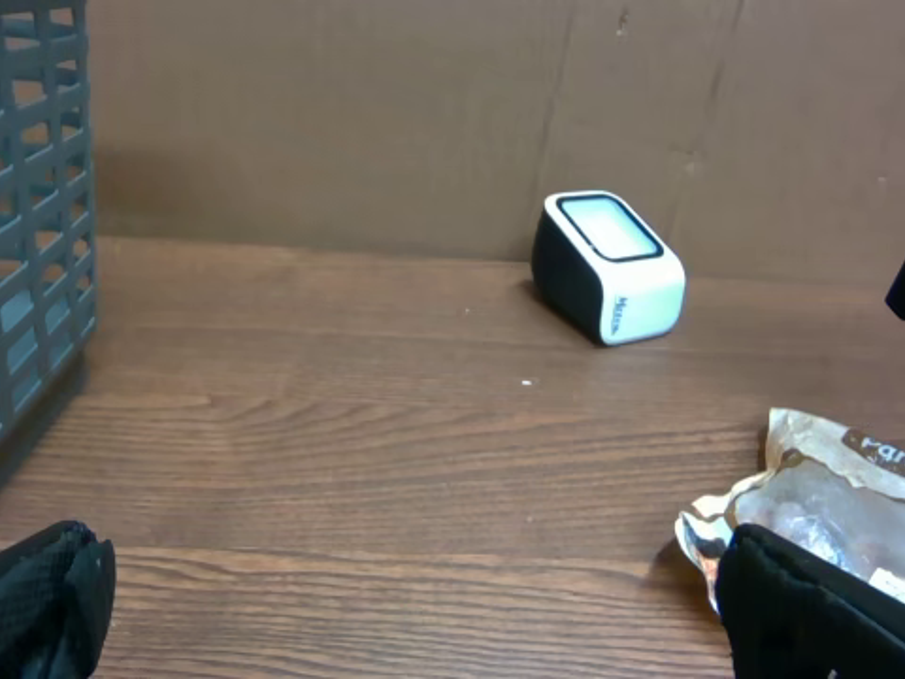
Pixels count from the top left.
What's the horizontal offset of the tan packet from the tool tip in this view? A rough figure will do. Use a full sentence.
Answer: The lateral shift required before the jaws line up with the tan packet is 26 centimetres to the right.
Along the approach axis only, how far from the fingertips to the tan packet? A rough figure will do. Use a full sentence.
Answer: The forward distance from the fingertips along the gripper's pointing direction to the tan packet is 17 centimetres.
